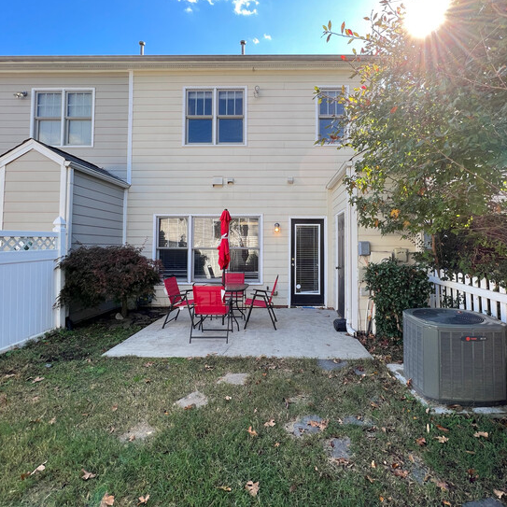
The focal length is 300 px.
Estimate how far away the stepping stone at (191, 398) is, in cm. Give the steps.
Endpoints: (176, 405), (206, 396)
Actual span ~ 32.0 cm
Apparent span = sqrt((206 - 176)**2 + (405 - 396)**2) = 31 px
Depth = focal length * actual span / apparent span = 300 * 32.0 / 31 = 309.7 cm
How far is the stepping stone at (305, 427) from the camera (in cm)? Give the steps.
Endpoints: (286, 430), (325, 421)
Actual span ~ 34.7 cm
Apparent span = sqrt((325 - 286)**2 + (430 - 421)**2) = 40 px
Depth = focal length * actual span / apparent span = 300 * 34.7 / 40 = 260.2 cm
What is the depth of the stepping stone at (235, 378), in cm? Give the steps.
Endpoints: (218, 379), (247, 380)
Actual span ~ 33.8 cm
Apparent span = sqrt((247 - 218)**2 + (380 - 379)**2) = 29 px
Depth = focal length * actual span / apparent span = 300 * 33.8 / 29 = 349.7 cm
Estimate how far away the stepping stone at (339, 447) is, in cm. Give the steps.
Endpoints: (325, 446), (350, 446)
Actual span ~ 19.2 cm
Apparent span = 350 - 325 = 25 px
Depth = focal length * actual span / apparent span = 300 * 19.2 / 25 = 230.4 cm
